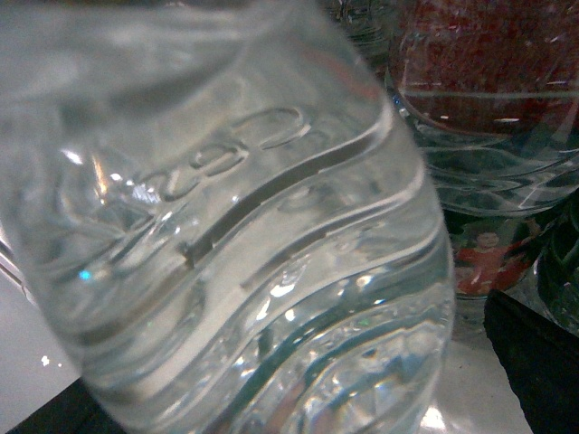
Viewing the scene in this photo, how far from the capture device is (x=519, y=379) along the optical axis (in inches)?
3.29

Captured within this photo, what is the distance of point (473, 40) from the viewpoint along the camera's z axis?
0.076 metres

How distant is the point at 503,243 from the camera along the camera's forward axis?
114mm

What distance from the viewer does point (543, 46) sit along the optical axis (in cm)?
7.1

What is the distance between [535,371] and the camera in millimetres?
79

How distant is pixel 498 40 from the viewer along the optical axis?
74 millimetres

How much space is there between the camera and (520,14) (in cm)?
7.1
